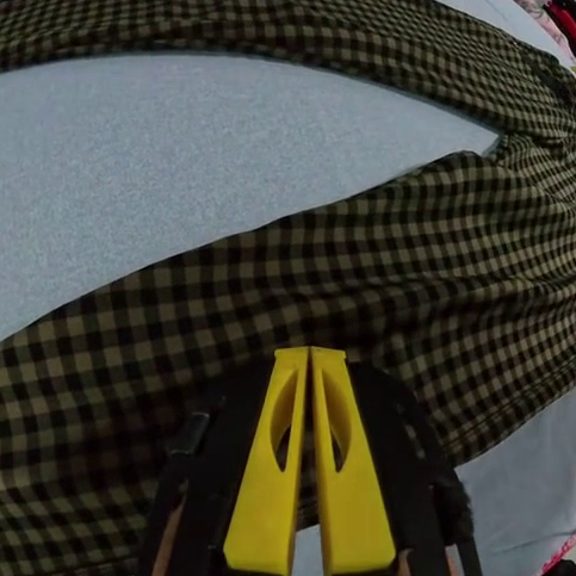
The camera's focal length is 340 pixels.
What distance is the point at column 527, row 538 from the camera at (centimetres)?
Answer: Around 17.4 centimetres.
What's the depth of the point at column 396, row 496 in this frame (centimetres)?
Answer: Around 6.3 centimetres.
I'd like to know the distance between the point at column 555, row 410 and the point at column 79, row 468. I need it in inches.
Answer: Around 13.3 inches.
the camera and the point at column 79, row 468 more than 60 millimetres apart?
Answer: Yes.
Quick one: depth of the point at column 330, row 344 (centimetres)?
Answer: Around 17.5 centimetres.
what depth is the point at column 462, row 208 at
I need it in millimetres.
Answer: Around 232 millimetres.
